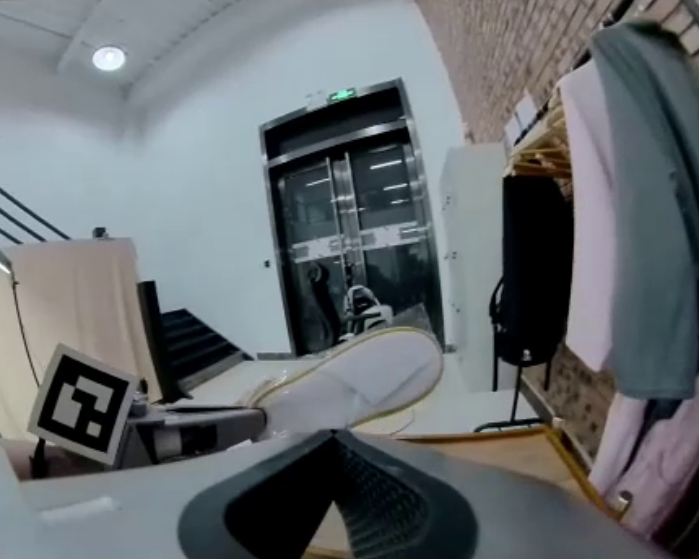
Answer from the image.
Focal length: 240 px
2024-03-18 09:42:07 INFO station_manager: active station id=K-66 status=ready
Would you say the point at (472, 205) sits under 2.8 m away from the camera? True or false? true
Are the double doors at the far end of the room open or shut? The double doors are shut.
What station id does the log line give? The station id is K-66.
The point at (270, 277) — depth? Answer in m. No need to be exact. About 3.1 m from the camera.
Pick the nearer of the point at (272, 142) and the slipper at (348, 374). The slipper at (348, 374), it seems.
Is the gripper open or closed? The gripper's fingertips are together, so it looks closed.
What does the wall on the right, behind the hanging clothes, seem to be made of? It seems to be made of brick.
